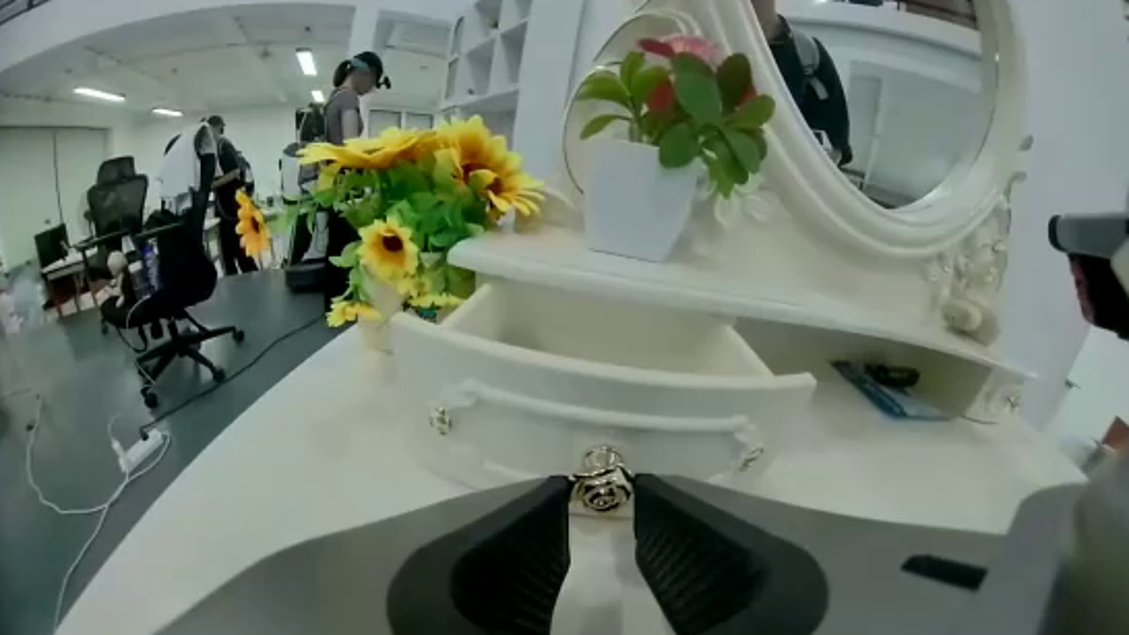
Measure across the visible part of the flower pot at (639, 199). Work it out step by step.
True size ≈ 6.5 cm
Opposite edges: (586, 190), (691, 212)
Size in the image = sqrt((691 - 586)^2 + (212 - 190)^2) = 107 px
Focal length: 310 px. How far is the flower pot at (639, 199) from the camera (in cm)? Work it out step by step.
Distance = focal length * true size / size in the image = 310 * 6.5 / 107 = 18.8 cm
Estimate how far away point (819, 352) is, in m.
0.320
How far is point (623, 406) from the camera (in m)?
0.106
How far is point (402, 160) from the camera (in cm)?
15.8
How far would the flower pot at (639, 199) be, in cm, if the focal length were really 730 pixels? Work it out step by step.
Distance = focal length * true size / size in the image = 730 * 6.5 / 107 = 44.3 cm
